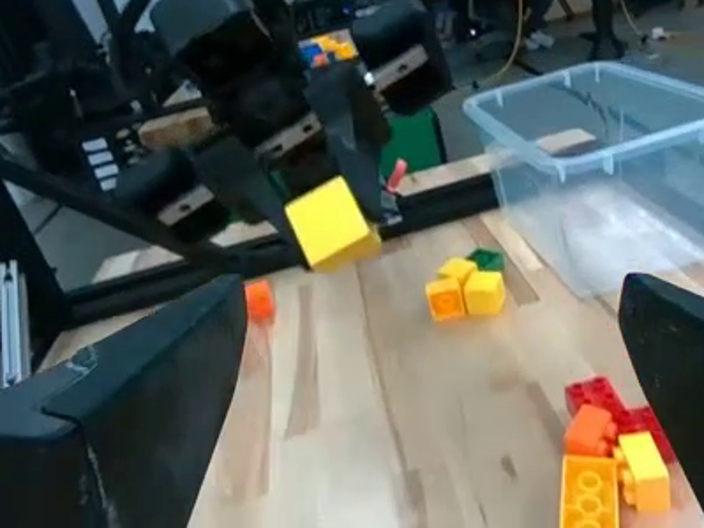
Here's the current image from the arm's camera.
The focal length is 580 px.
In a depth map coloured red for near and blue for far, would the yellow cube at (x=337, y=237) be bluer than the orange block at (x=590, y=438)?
no
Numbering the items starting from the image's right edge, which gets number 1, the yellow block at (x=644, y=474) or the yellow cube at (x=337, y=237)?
the yellow block
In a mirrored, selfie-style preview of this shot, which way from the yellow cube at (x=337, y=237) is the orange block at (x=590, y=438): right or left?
left
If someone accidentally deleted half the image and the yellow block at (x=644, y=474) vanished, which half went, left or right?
right
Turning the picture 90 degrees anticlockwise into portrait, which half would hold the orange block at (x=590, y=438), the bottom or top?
top
